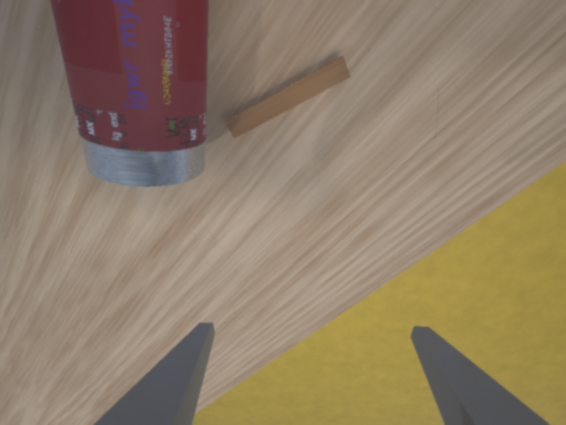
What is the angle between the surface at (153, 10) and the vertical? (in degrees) 52 degrees
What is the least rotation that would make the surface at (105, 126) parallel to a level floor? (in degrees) 4 degrees
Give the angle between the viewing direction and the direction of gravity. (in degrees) 30 degrees
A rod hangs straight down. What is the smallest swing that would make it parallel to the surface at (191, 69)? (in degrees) 21 degrees
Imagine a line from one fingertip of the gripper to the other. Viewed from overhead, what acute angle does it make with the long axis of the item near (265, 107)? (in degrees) 26 degrees
